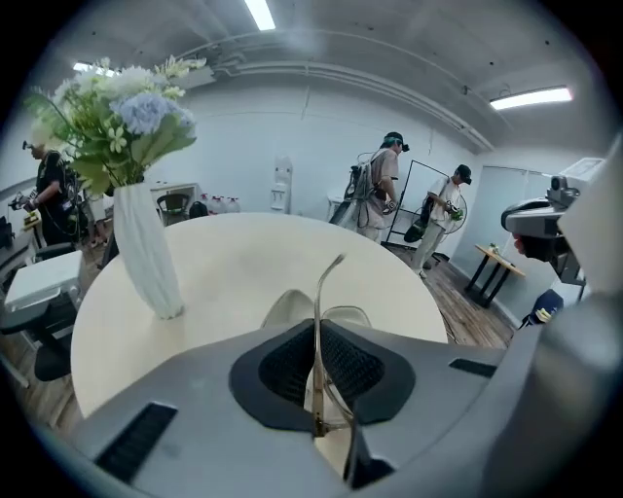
Q1. Find the depth of pixel (389, 271).
A1. 0.42 m

Q2. If I'm looking through this camera, how far away is pixel (238, 141)?
A2. 2.08 m

Q3. Estimate how far from the lens pixel (274, 195) is.
A3. 2.31 m

Q4. depth of pixel (273, 144)
A4. 2.13 m

Q5. Report the depth value at pixel (311, 154).
A5. 2.20 m

Q6. What's the camera depth reading for pixel (357, 300)?
A6. 0.30 m

Q7. Not the pixel distance, the real one: how far is pixel (280, 143) from pixel (273, 144)?
A7. 0.13 m

